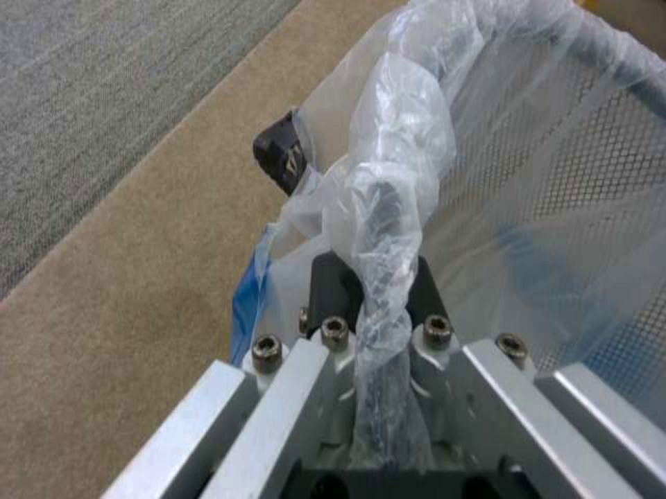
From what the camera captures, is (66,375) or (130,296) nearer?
(66,375)

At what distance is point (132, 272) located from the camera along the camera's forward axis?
1.336 ft

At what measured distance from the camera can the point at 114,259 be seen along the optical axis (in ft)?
1.349

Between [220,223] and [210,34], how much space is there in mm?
349

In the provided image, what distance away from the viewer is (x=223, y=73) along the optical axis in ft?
1.962

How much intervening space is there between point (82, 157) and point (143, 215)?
131 mm

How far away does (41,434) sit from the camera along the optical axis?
0.321 metres

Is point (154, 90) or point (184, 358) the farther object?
point (154, 90)

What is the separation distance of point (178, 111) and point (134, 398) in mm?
346

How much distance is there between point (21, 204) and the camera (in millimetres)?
431

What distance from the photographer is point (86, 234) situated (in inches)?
16.51

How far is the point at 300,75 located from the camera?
62.4cm

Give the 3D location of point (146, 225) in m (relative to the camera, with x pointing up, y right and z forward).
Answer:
(0.026, -0.247, 0.438)

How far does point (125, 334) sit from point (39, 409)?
0.087 m

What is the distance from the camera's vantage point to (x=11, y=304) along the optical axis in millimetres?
370

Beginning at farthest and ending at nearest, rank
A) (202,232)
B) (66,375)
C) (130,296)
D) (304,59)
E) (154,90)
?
(304,59) > (154,90) > (202,232) > (130,296) > (66,375)

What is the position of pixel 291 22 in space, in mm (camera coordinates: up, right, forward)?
(354, -95, 698)

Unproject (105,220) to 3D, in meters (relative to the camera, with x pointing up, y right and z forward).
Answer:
(0.030, -0.297, 0.432)

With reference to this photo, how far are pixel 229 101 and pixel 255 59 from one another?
10.3 cm

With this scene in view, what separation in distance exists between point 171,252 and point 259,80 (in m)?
0.296

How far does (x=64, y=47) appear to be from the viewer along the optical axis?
0.574 metres

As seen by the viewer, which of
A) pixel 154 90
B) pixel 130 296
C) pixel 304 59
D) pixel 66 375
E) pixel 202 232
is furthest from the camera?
pixel 304 59
